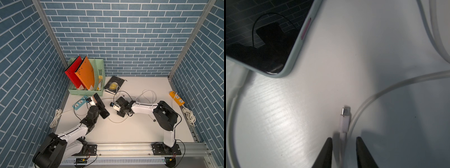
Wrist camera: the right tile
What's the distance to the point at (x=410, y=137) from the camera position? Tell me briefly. About 111 millimeters from the camera.
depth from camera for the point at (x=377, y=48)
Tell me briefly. Somewhere near 110 millimeters.
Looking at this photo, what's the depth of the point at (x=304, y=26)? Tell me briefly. Maybe 96 millimeters.
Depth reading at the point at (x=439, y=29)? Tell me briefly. Close to 120 millimeters.
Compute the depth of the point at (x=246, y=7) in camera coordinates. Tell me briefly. Somewhere near 89 millimeters.
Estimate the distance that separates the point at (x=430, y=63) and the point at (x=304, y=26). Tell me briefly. Just about 155 millimeters.
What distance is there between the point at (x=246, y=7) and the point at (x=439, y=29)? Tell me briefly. They're about 215 millimeters apart.
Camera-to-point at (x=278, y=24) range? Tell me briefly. I'd estimate 93 millimeters.
